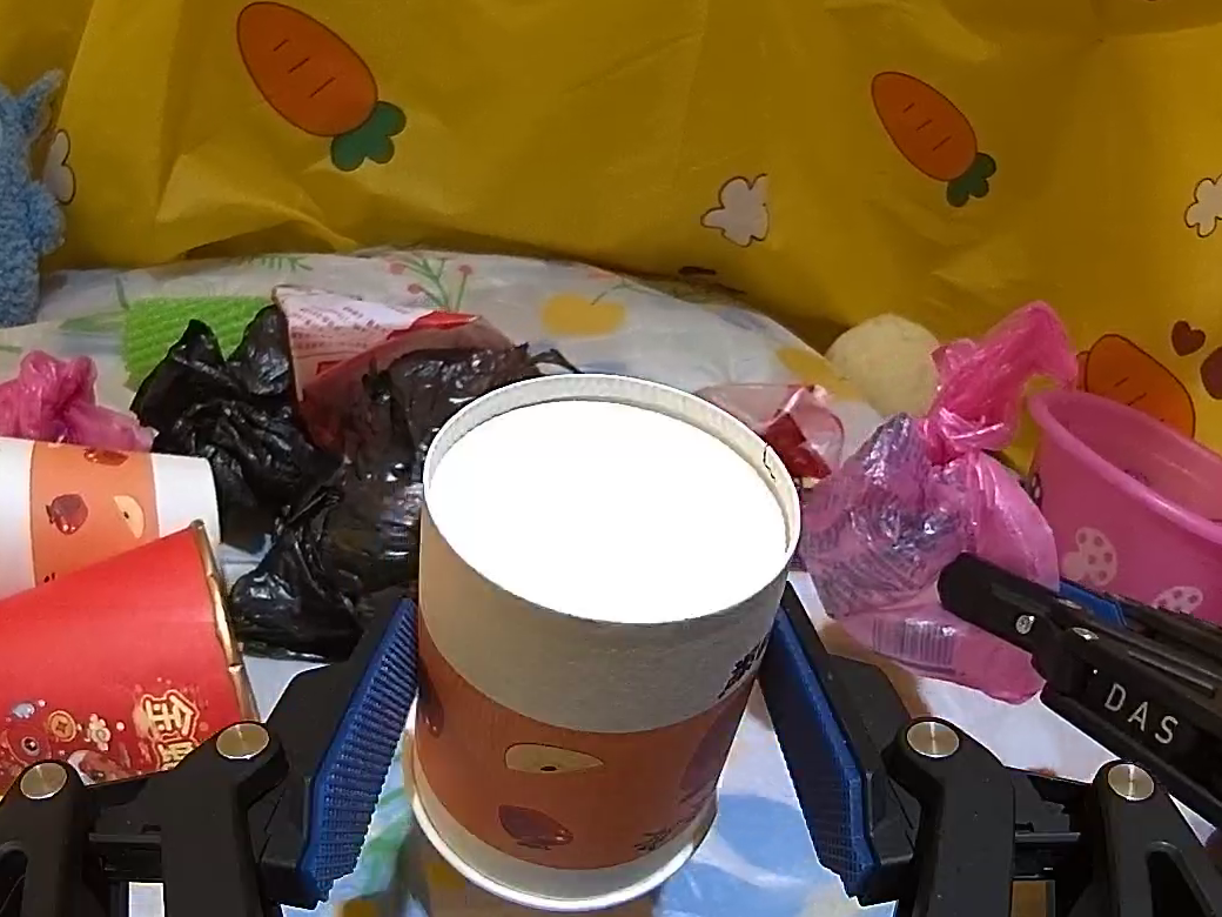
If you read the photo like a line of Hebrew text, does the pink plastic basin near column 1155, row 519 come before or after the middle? Before.
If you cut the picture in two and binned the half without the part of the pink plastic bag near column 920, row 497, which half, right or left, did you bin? Left.
